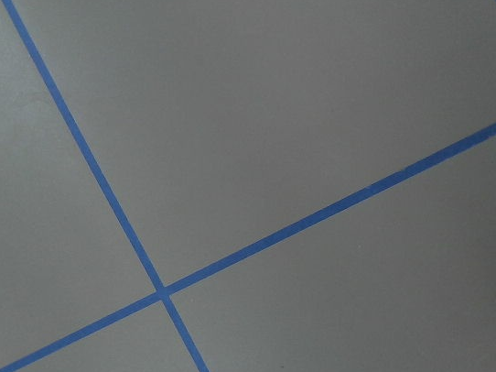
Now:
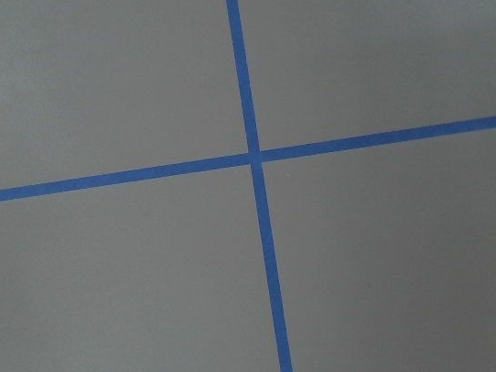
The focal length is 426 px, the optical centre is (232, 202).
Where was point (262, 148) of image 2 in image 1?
[165, 284]
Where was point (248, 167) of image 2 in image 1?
[160, 302]
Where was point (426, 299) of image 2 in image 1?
[333, 363]
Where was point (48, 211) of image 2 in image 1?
[41, 371]
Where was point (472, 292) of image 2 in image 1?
[369, 349]
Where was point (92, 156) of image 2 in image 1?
[53, 325]
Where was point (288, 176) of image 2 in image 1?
[193, 299]
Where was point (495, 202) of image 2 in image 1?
[364, 271]
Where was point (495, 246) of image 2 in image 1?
[376, 307]
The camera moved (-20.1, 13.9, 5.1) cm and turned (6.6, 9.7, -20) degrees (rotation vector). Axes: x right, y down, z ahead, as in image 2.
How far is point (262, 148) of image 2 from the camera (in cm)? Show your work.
Same point in image 1: (165, 284)
Lens distortion: small
Corrected for the turn = (165, 284) rotated by (-6.6, -9.7, 20) degrees = (52, 297)
Shift in x = 52 - 262 = -210 px
Pixels from centre = 52 - 232 = -180 px
Depth = (focal length * move right - pixels from centre * move ahead) / shift = (426 * (-20.1) - (-180) * 5.1) / (-210) = (-8562.6 - (-918)) / (-210) = -7644.6 / (-210) = 36.4 cm
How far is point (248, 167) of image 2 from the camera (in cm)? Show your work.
Same point in image 1: (160, 302)
Lens distortion: small
Corrected for the turn = (160, 302) rotated by (-6.6, -9.7, 20) degrees = (39, 314)
Shift in x = 39 - 248 = -209 px
Pixels from centre = 39 - 232 = -193 px
Depth = (focal length * move right - pixels from centre * move ahead) / shift = (426 * (-20.1) - (-193) * 5.1) / (-209) = (-8562.6 - (-984.3)) / (-209) = -7578.3 / (-209) = 36.3 cm
